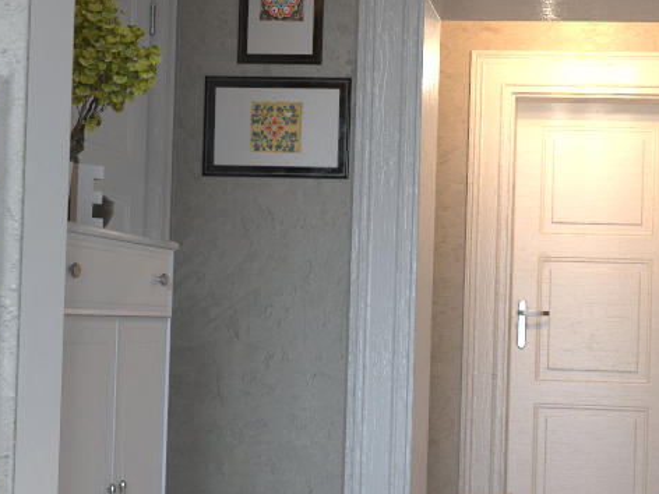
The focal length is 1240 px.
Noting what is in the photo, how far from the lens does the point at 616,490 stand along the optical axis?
572 centimetres

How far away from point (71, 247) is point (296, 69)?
183 centimetres

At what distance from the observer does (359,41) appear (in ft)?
13.4

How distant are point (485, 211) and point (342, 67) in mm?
1845

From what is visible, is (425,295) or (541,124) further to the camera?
(541,124)

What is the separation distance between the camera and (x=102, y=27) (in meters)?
2.83

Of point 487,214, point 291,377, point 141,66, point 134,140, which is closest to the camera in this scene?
point 141,66

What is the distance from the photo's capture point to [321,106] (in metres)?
4.10

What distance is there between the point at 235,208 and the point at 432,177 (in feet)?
2.25

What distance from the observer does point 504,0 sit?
13.4 ft

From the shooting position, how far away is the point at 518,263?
5891 millimetres

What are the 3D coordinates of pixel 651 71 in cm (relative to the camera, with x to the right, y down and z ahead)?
(149, -82, 564)

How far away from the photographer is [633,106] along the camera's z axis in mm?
5820

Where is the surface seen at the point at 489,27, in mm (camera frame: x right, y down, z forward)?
(752, -1035, 5826)

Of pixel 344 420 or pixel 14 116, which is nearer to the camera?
pixel 14 116

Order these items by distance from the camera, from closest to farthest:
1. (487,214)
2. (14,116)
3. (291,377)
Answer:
1. (14,116)
2. (291,377)
3. (487,214)

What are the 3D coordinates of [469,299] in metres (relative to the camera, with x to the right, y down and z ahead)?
(0.65, 0.24, 5.75)

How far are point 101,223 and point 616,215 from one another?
3.59 metres

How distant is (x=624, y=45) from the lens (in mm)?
5676

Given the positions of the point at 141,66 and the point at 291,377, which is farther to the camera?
the point at 291,377

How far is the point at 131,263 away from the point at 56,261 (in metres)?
0.45

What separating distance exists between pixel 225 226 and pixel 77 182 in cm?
147

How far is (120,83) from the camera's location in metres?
2.89
